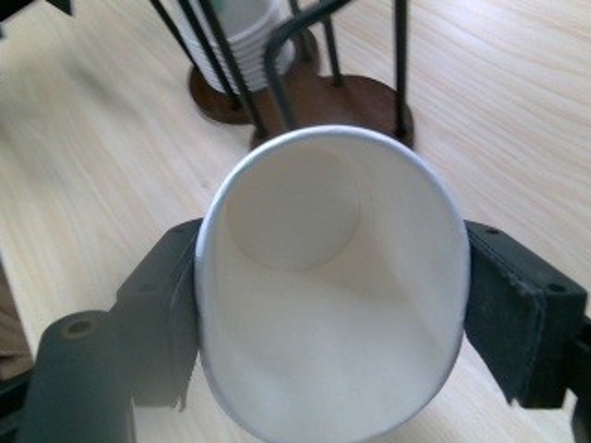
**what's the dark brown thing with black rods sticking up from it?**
a cup holder rack

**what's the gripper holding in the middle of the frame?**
It's holding a white cup.

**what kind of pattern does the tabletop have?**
It has a light wood grain pattern.

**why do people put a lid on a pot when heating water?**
The lid traps heat so the water boils faster.

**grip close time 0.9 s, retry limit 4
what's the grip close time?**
0.9 s

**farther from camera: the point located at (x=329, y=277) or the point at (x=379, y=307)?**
The point located at (x=329, y=277)

